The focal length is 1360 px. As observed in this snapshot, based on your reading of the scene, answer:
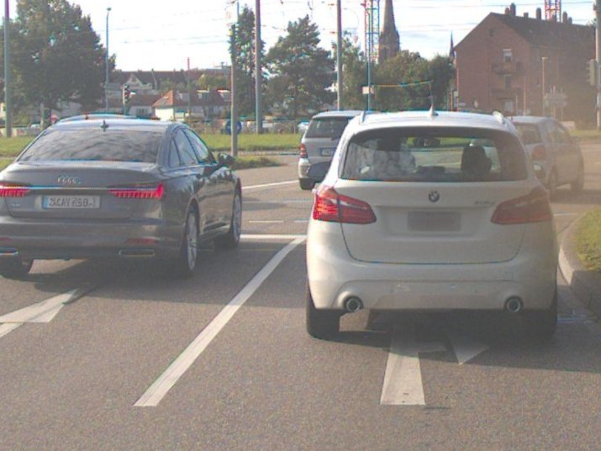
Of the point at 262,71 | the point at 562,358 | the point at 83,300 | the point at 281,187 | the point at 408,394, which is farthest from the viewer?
the point at 262,71

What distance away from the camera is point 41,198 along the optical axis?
40.0 ft

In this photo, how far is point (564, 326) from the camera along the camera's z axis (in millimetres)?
9439

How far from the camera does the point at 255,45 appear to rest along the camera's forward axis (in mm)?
70254

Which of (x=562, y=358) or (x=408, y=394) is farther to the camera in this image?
(x=562, y=358)

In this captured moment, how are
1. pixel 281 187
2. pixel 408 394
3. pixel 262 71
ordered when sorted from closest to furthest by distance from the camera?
pixel 408 394, pixel 281 187, pixel 262 71

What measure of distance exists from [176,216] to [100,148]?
2.99 feet

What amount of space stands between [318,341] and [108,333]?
1.58m

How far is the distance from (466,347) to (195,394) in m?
2.23

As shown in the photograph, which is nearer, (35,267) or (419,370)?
(419,370)

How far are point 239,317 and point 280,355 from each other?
1539 mm

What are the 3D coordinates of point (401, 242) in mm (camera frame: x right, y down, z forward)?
(658, 110, 8893)

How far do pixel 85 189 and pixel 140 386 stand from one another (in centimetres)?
438

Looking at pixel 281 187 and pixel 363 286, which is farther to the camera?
pixel 281 187

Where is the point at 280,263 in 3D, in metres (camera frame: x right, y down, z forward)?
(-0.20, 0.38, 14.43)

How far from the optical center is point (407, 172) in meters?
10.7

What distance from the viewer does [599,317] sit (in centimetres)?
1061

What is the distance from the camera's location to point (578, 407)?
7.32m

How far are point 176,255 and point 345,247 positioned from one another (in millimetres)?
3747

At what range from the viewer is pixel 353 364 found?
868 centimetres

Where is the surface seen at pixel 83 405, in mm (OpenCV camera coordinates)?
(-1150, 911, 7483)

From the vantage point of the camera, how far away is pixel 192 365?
8.77 metres

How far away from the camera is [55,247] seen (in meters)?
12.1
